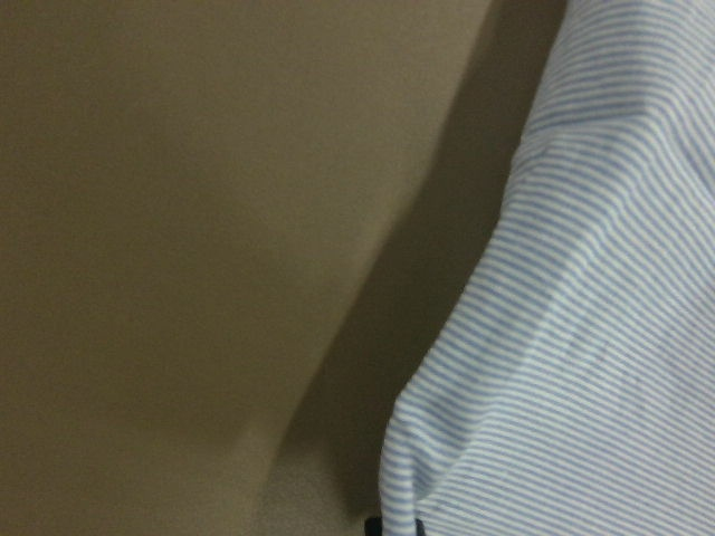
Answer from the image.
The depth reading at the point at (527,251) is 157 millimeters.
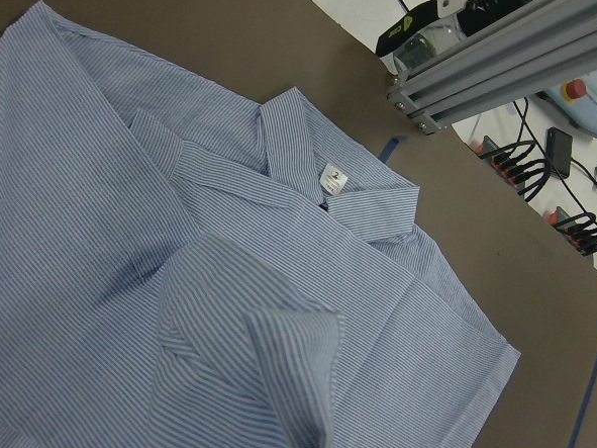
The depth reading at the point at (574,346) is 582 millimeters.
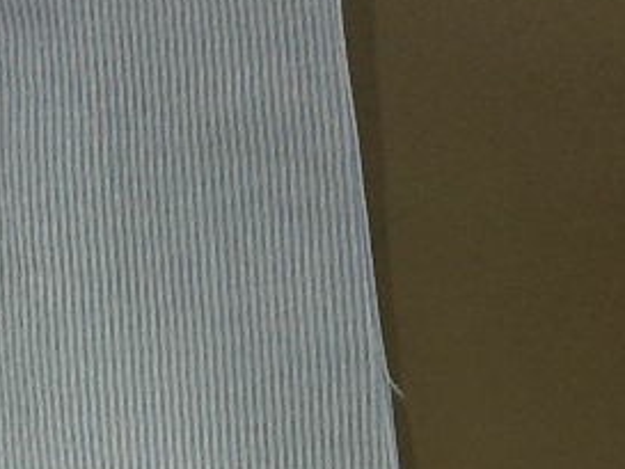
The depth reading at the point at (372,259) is 280 millimeters.
